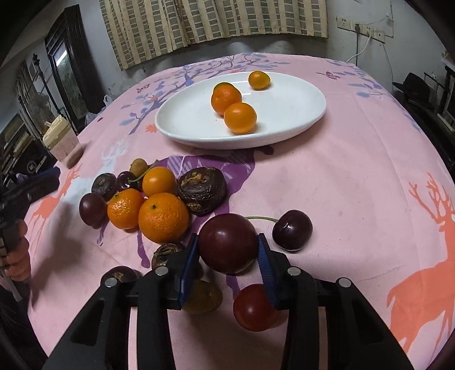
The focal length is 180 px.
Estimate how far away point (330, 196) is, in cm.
13.8
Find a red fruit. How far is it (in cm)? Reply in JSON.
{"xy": [254, 307], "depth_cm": 8.1}
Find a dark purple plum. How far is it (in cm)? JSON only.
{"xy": [227, 241], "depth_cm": 10.2}
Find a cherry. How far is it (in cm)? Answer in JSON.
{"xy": [292, 229], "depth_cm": 10.9}
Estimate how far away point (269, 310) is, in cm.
7.9
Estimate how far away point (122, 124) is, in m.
0.335
